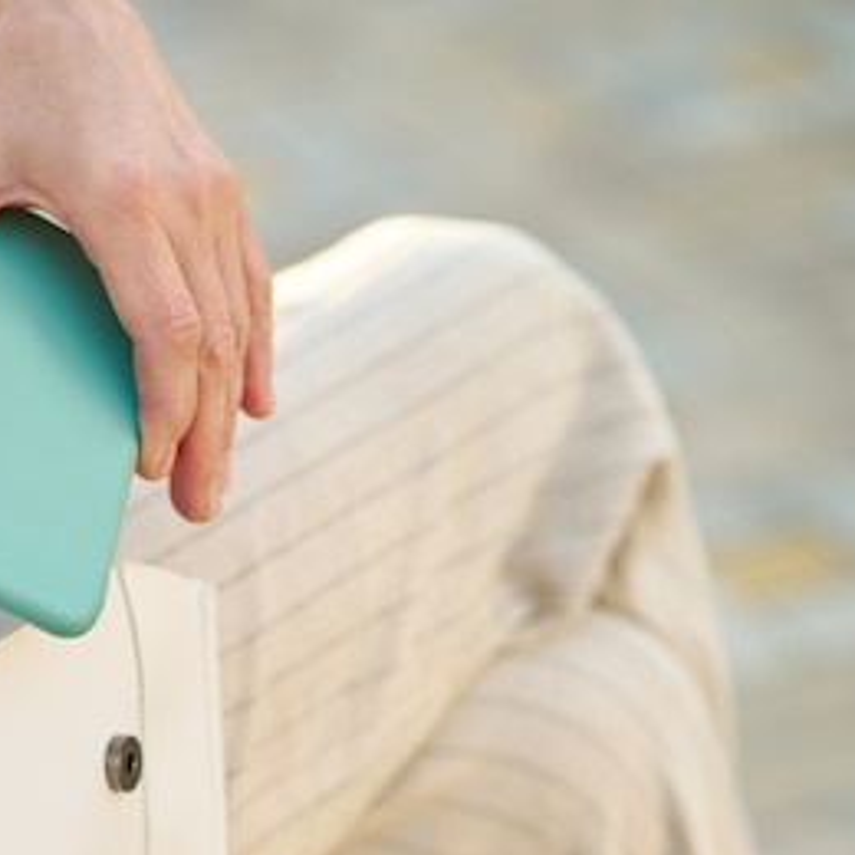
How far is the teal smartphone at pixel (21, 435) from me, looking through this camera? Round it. 1.38 metres.
